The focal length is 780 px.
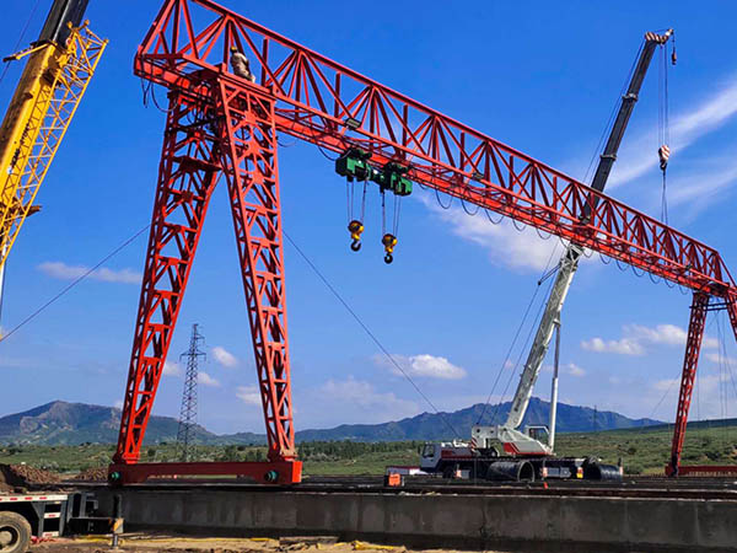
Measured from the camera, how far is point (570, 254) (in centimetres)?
4197

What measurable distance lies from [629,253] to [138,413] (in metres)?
28.2

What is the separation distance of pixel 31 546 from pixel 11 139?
24.6 meters

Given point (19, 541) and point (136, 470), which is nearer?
point (19, 541)

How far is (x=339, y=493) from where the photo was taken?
18.0 metres

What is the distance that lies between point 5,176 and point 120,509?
64.2 ft

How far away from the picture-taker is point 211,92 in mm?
23391

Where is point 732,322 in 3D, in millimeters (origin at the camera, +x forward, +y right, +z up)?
(50031, 23485, -2970)

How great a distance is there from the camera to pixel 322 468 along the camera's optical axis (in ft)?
208

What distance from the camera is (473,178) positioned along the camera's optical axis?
32562 millimetres

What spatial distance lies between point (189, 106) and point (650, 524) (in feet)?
58.6

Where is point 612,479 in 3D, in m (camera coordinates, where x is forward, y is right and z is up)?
(37.69, 11.84, -9.87)

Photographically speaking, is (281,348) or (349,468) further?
(349,468)

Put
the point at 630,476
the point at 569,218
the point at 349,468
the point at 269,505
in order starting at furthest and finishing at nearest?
1. the point at 349,468
2. the point at 630,476
3. the point at 569,218
4. the point at 269,505

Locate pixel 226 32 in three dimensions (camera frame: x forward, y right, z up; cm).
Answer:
(2420, -443, 761)

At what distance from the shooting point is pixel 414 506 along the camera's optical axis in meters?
16.7

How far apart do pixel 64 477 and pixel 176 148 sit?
26.8 metres

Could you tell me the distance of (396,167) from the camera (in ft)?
99.2

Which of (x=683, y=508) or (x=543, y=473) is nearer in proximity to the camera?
(x=683, y=508)

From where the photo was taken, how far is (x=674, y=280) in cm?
4612

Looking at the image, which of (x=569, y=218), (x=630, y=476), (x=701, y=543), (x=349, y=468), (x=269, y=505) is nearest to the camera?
(x=701, y=543)

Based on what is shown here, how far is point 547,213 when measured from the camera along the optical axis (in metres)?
36.5

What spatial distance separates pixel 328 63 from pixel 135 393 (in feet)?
41.9
